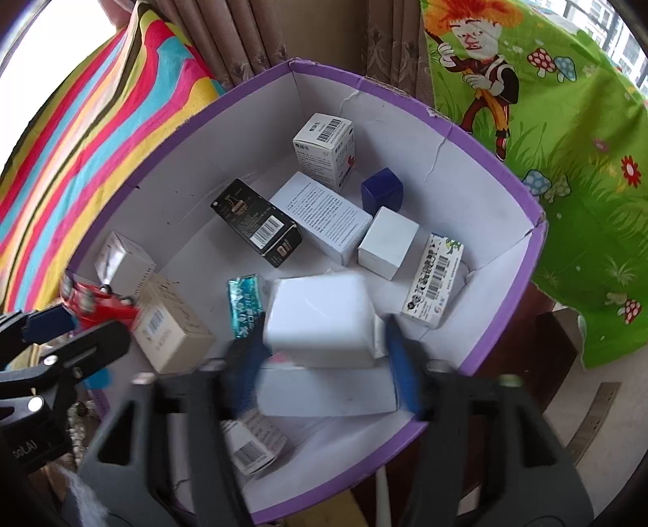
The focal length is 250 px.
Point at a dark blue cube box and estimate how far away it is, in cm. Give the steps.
Position in the image: (382, 191)
Edges: (361, 195), (403, 187)
Size in the image = √((403 - 361)² + (195 - 187)²) = 43 px
Real size ≈ 3.5 cm
Distance from the camera = focal length × real size / size in the image = 250 × 3.5 / 43 = 20.3 cm
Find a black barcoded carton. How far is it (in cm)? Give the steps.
Position in the image: (259, 223)
Edges: (242, 238), (273, 204)
Size in the image = √((273 - 242)² + (238 - 204)²) = 46 px
Real size ≈ 3.8 cm
Distance from the camera = focal length × real size / size in the image = 250 × 3.8 / 46 = 20.7 cm
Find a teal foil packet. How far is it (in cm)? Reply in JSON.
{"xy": [245, 304], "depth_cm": 19.2}
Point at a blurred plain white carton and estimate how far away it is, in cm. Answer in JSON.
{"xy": [320, 320], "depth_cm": 9.2}
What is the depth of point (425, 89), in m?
0.581
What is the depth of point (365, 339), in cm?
9.0
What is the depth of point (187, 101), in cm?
18.1
